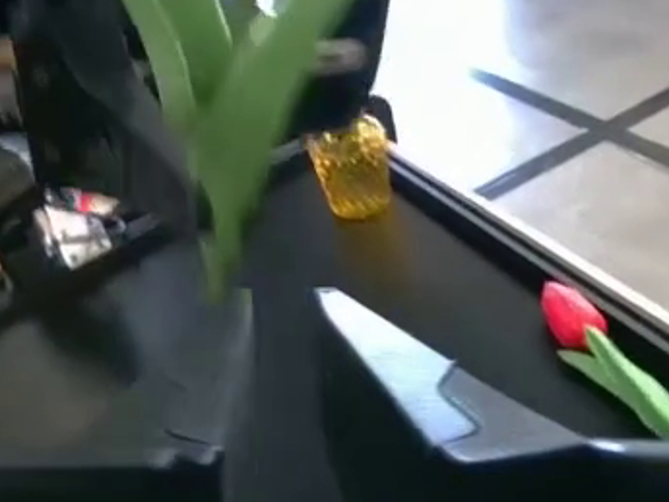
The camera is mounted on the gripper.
camera range to the spot at (125, 316) (centimeters)	58.2
nearer of the red tulip at (571, 316) and the spot at (495, 92)	red tulip at (571, 316)
the spot at (33, 429) or the spot at (344, 415) in front	spot at (344, 415)
depth reading for the spot at (561, 146) (centimeters)	199.5
the spot at (37, 233) z-depth (centimeters)	59.8
dist the spot at (33, 429) to the red tulip at (571, 316) (centimeters)	42.3
